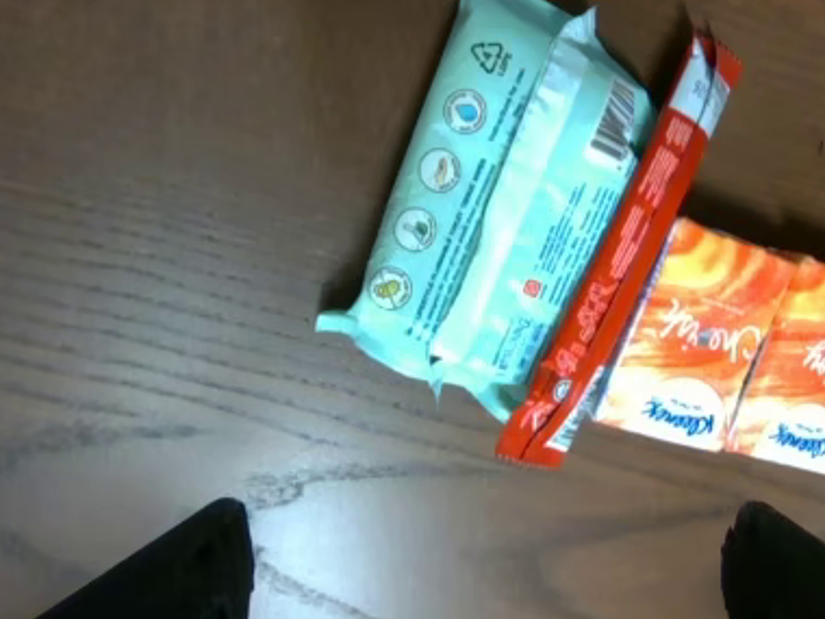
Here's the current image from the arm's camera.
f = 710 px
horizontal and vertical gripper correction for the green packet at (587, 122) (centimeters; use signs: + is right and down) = (3, -2)
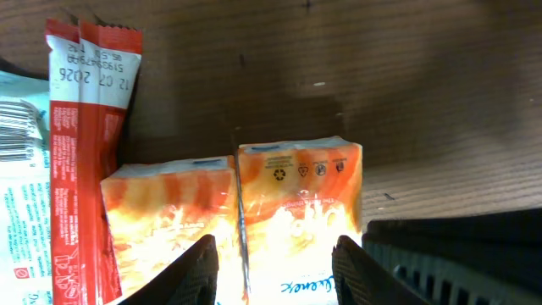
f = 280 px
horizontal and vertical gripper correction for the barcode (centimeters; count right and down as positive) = (-9, -4)
